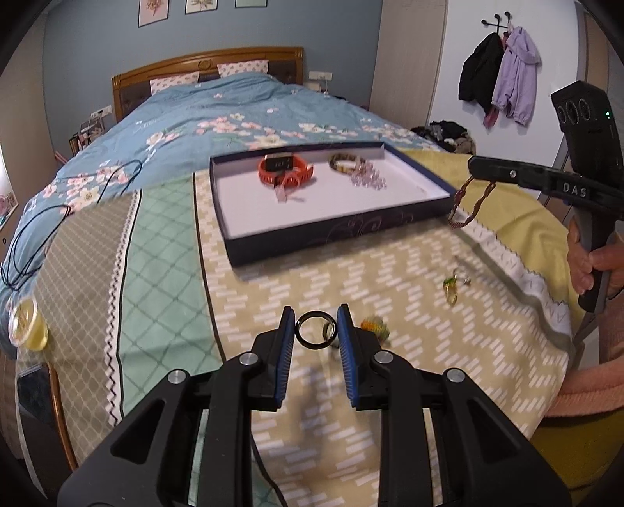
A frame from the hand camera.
The distance between the camera and point (365, 61) comes out to 197cm.
The distance between the camera and point (265, 387) comes out to 7cm.
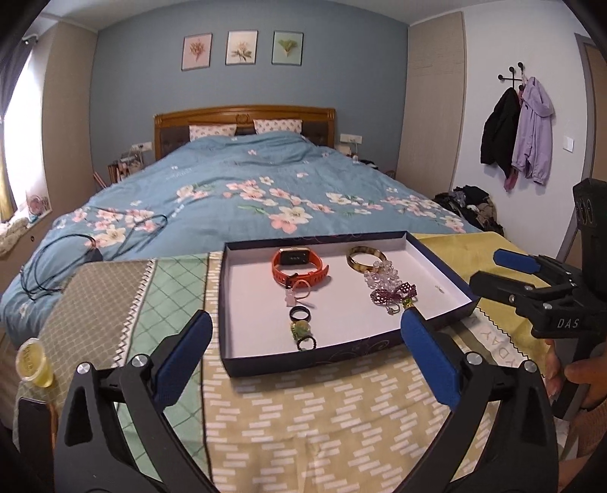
The distance between the camera and point (302, 172) comes out to 122cm.
The distance between the camera and point (326, 48) comes out to 174cm.
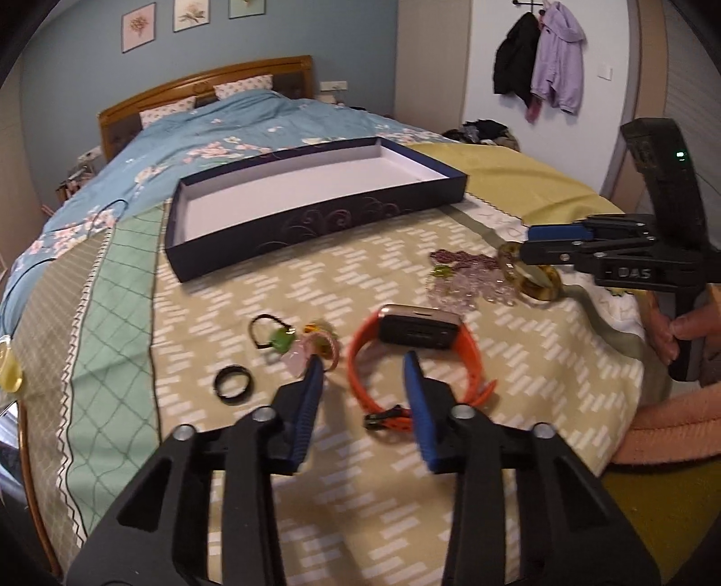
The distance between the camera and point (568, 382) comes out to 12cm.
The distance between the camera and point (189, 383) comes out to 12cm.
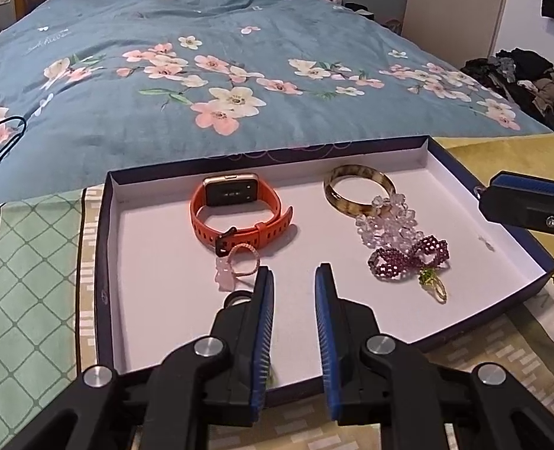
The distance between the camera and point (16, 117) comes out to 57cm.
The distance between the camera and point (126, 343) comes out to 19cm.
